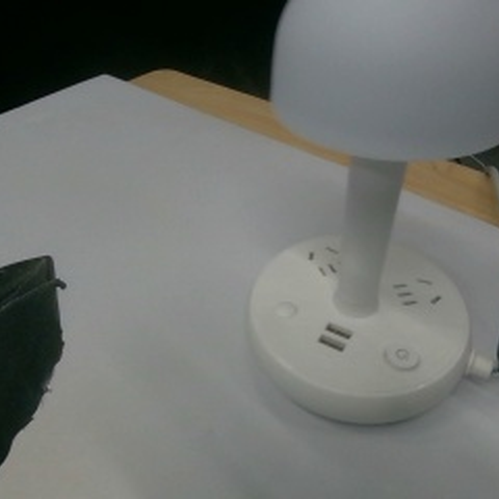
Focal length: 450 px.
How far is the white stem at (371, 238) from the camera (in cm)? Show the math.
True size ≈ 2.0 cm
Edge pixels: (343, 235), (389, 240)
Size in the image = √((389 − 343)² + (240 − 235)²) = 46 px
Distance = focal length × true size ÷ size in the image = 450 × 2.0 ÷ 46 = 19.6 cm
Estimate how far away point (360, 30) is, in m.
0.131
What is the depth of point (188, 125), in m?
0.478
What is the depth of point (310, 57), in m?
0.142
